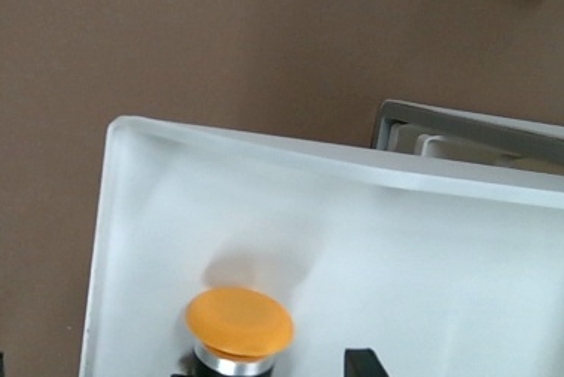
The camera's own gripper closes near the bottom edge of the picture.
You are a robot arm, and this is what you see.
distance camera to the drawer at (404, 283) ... 0.222 metres.
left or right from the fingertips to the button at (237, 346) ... Right.
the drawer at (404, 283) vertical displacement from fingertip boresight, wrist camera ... 0.002 metres up.
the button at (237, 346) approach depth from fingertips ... 0.030 metres.
